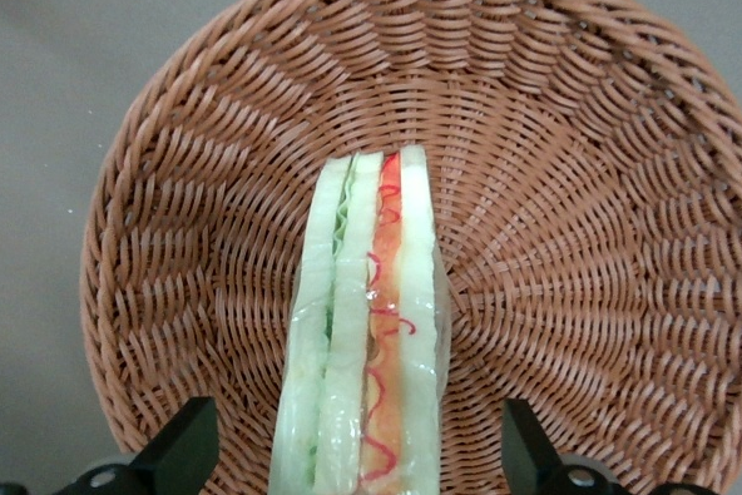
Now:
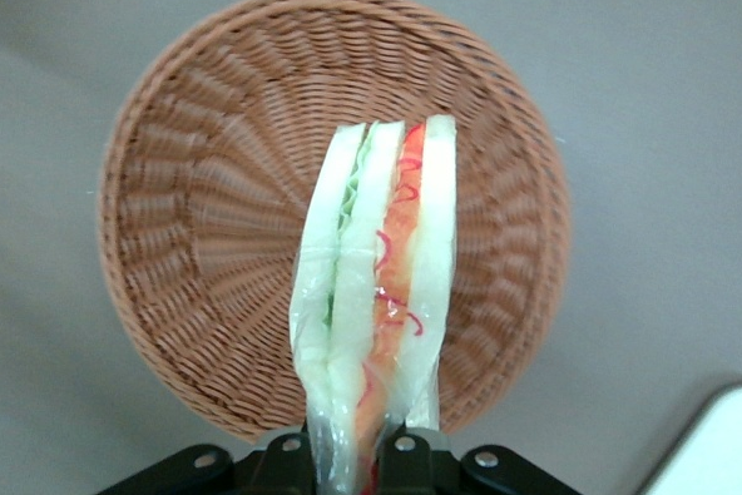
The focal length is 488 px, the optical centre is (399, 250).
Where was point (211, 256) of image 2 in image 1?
[237, 317]
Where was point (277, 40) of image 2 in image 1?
[377, 23]
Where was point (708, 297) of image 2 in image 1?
out of view
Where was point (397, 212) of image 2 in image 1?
moved
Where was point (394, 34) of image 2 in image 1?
[555, 31]
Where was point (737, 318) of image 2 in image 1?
out of view
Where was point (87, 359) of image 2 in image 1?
[43, 440]
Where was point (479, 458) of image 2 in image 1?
on the gripper
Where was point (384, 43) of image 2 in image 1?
[533, 43]
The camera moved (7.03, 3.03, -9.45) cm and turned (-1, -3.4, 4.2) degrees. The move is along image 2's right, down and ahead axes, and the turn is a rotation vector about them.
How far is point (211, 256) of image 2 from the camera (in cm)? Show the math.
Same point in image 1: (237, 317)
Lens distortion: small
Without the rotation = (237, 317) rotated by (1, 3.4, -4.2) degrees = (274, 318)
Shift in x = 274 - 211 = 63 px
Pixels from centre = 274 - 399 = -125 px
Depth = (focal length · move right - pixels from centre · move ahead) / shift = (488 · 7.03 - (-125) · (-9.45)) / 63 = (3430.64 - 1181.25) / 63 = 2249.39 / 63 = 35.7 cm
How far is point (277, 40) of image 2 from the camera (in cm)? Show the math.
Same point in image 1: (377, 23)
Lens distortion: small
Without the rotation = (377, 23) rotated by (1, 3.4, -4.2) degrees = (389, 14)
Shift in x = 389 - 277 = 112 px
Pixels from centre = 389 - 399 = -10 px
Depth = (focal length · move right - pixels from centre · move ahead) / shift = (488 · 7.03 - (-10) · (-9.45)) / 112 = (3430.64 - 94.5) / 112 = 3336.14 / 112 = 29.8 cm
